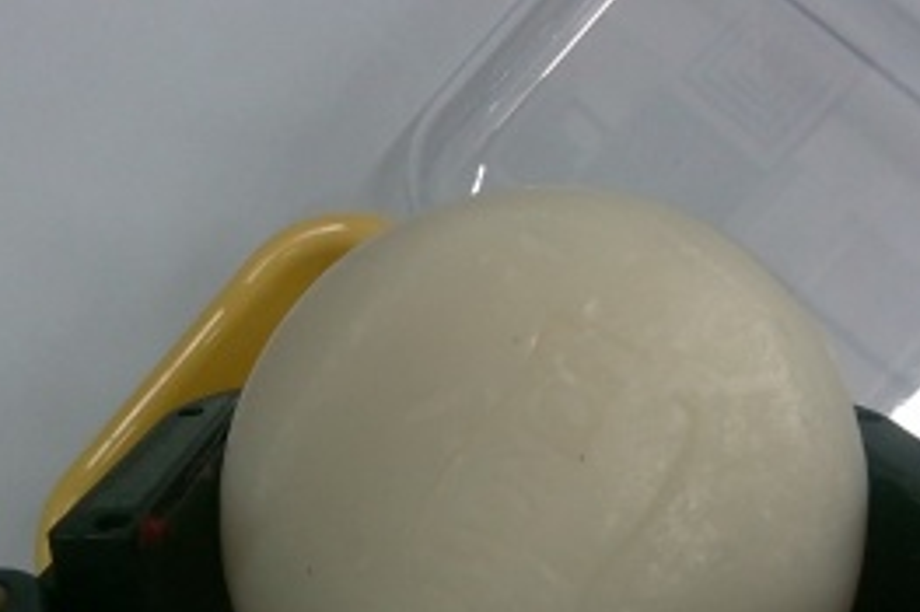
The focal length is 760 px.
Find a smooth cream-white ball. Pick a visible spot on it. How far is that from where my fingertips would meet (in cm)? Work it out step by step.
Where the fingertips would meet: at (512, 467), depth ≈ 11.4 cm
Smooth cream-white ball: at (543, 491), depth ≈ 6.7 cm
Ahead = object depth - fingertip depth = 6.7 - 11.4 = -4.7 cm
Right of the fingertips ≈ -0.1 cm
Down from the fingertips ≈ -0.1 cm
Distance = √(ahead² + right² + down²) = √((-4.7)² + (-0.1)² + (-0.1)²) = 4.7 cm
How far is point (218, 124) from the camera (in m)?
0.174
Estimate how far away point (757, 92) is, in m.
0.165
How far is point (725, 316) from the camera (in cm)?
7.0
